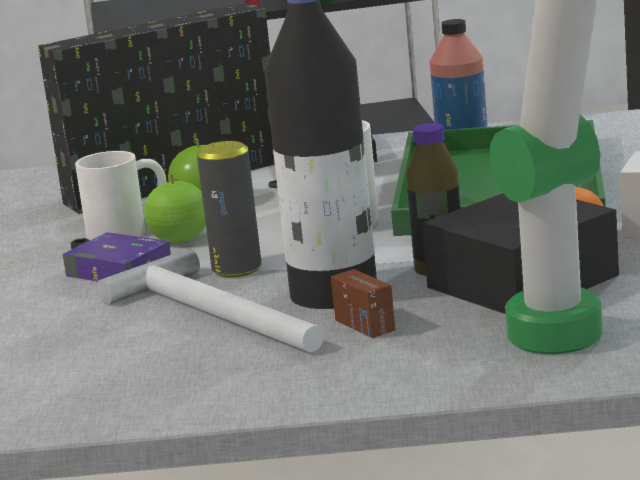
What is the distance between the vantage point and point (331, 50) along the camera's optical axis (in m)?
1.554

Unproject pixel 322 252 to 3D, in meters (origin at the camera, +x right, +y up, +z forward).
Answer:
(0.002, -0.012, 1.602)

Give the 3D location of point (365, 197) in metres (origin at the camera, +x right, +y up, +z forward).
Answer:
(0.044, 0.041, 1.611)

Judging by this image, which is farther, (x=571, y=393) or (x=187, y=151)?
(x=187, y=151)

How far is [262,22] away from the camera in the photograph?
204.2 centimetres

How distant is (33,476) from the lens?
1400mm

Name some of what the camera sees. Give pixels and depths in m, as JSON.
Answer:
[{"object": "mug", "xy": [113, 192], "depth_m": 1.853}, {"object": "bottle", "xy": [429, 185], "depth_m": 1.643}]

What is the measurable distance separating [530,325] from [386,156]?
0.657 meters

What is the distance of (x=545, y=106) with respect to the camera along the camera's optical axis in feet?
4.574

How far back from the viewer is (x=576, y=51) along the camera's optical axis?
4.483 feet

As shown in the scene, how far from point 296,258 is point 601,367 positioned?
33.6 centimetres

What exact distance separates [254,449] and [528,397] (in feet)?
0.762

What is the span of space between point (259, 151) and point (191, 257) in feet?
1.229

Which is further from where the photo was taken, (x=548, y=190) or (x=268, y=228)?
(x=268, y=228)

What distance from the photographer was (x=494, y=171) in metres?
1.456

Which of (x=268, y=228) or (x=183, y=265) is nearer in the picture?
(x=183, y=265)

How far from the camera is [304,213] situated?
1593 mm

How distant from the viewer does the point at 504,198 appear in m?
1.668
